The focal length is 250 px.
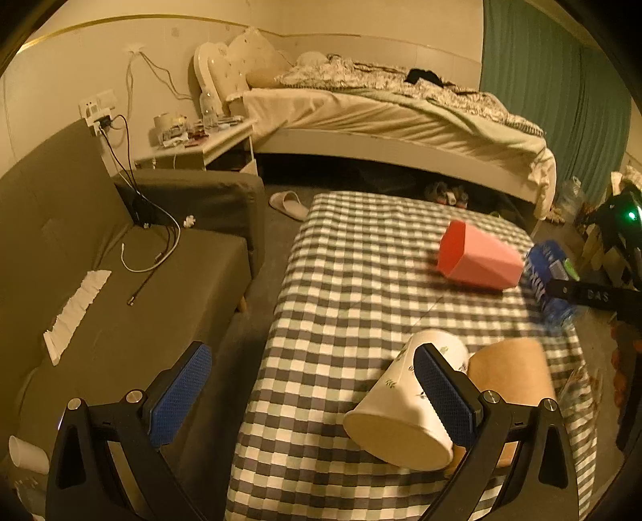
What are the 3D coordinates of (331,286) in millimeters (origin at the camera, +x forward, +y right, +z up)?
(242, 19, -11)

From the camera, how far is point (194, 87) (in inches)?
37.24

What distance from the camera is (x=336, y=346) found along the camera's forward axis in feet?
0.654

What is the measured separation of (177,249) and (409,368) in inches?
24.99

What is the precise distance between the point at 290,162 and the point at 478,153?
1.145 metres

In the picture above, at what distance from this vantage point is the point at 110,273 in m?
0.528

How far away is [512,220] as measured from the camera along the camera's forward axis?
1.254 meters

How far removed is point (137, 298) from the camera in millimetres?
481

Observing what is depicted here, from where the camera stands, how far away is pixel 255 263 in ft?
2.420

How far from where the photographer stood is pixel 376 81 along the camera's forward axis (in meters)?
0.970

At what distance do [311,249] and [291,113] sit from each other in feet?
3.688

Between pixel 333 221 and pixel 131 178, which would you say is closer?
pixel 333 221

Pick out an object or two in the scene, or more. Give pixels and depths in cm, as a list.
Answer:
- white leaf-print paper cup [405, 405]: 10.4 cm
- grey sofa [180, 294]: 49.7 cm
- brown paper cup [513, 372]: 10.7 cm
- pink faceted cup [477, 261]: 20.7 cm
- checked table [353, 256]: 27.0 cm
- bed [393, 116]: 96.9 cm

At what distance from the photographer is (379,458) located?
13.2cm

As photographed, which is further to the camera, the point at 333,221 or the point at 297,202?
the point at 297,202

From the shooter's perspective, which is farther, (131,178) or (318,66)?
(318,66)

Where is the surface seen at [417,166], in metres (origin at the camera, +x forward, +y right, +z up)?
(1.102, 0.546, 0.556)

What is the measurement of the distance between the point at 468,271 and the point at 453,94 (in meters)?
1.699
